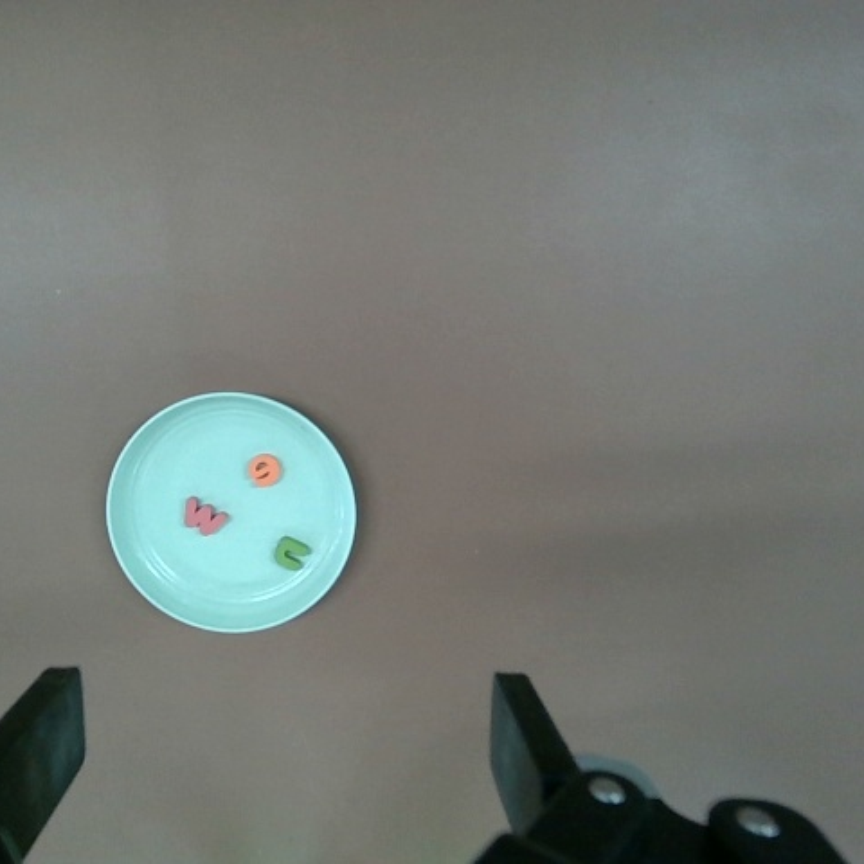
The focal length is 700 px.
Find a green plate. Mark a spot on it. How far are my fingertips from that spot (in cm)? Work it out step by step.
Where the fingertips would meet: at (293, 688), depth: about 16.4 cm
Green plate: at (146, 452), depth: about 56.0 cm
Ahead = object depth - fingertip depth = 56.0 - 16.4 = 39.6 cm
Right of the fingertips: about -14.4 cm
Down from the fingertips: about -4.5 cm
Total distance = sqrt(ahead^2 + right^2 + down^2) = sqrt(39.6^2 + (-14.4)^2 + (-4.5)^2) = 42.4 cm
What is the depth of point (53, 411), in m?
0.569
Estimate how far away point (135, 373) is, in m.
0.563
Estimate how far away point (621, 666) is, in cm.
60.0
